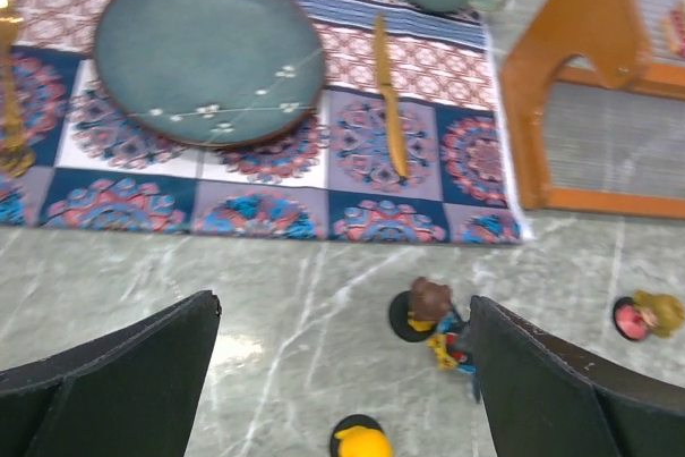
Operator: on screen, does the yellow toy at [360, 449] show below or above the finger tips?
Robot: below
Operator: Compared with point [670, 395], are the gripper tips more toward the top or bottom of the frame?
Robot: top
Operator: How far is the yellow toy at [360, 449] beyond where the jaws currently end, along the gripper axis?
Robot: approximately 0.6 cm
